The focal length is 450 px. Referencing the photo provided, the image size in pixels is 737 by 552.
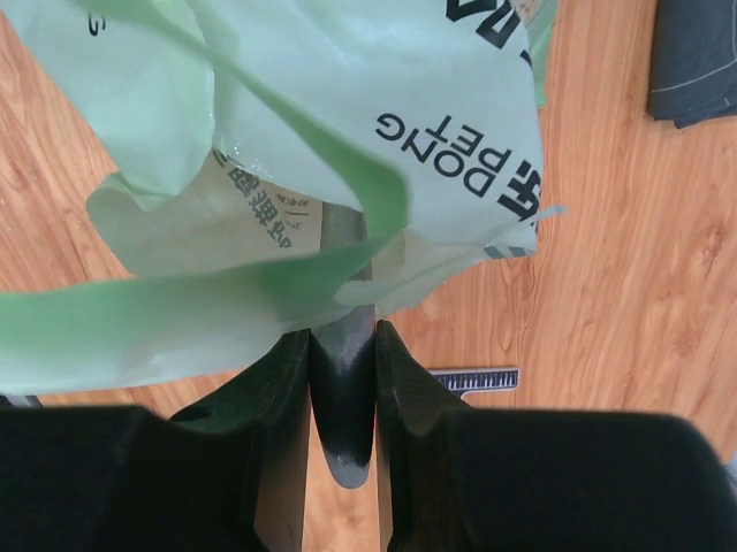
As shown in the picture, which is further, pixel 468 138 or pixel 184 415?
pixel 468 138

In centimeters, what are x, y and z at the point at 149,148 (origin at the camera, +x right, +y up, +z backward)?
(-4.8, 2.7, -9.8)

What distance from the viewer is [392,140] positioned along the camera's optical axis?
0.322ft

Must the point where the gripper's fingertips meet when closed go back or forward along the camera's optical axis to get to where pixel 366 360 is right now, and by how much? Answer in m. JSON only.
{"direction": "back", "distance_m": 0.034}

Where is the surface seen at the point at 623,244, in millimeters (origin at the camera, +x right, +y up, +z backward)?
(212, 24, -364)

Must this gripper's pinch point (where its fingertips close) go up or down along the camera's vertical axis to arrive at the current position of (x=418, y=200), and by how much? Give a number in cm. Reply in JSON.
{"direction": "up", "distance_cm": 3.6}

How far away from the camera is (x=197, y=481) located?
0.05 metres

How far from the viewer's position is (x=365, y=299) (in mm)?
113

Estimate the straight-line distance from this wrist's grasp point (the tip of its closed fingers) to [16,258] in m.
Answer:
0.23

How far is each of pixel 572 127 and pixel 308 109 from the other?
0.884 ft

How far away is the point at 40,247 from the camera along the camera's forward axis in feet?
0.87

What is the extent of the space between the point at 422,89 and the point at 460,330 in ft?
0.96

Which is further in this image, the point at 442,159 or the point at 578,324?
the point at 578,324

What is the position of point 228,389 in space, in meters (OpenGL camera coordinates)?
(-0.027, -0.023, -0.088)

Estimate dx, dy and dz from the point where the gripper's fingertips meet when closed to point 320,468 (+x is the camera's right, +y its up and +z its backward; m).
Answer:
(-0.035, -0.164, -0.268)

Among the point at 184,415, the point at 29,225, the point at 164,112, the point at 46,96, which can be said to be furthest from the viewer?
the point at 29,225

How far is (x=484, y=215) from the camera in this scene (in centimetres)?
10.3

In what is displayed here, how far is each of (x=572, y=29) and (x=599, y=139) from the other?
79 millimetres

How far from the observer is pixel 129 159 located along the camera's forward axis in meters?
0.10

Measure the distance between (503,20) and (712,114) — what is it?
0.28 m

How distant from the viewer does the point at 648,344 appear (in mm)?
433

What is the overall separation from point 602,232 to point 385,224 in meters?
0.31

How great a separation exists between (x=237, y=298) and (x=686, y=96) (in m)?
0.32

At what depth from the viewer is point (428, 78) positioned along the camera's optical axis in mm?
99

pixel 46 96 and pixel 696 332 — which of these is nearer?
pixel 46 96

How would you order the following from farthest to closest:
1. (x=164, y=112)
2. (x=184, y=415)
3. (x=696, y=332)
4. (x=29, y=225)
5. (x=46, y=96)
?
1. (x=696, y=332)
2. (x=29, y=225)
3. (x=46, y=96)
4. (x=164, y=112)
5. (x=184, y=415)

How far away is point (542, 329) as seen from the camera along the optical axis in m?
0.39
